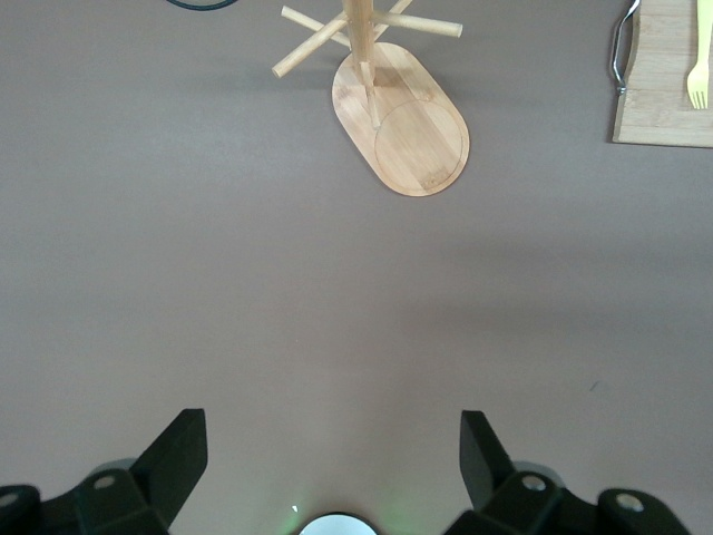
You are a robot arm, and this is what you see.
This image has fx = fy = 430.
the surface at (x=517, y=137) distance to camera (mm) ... 592
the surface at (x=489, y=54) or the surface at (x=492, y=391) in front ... surface at (x=489, y=54)
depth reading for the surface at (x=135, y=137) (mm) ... 609
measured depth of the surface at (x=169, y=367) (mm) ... 675
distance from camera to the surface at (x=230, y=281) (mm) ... 645
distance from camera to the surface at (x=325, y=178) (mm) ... 611
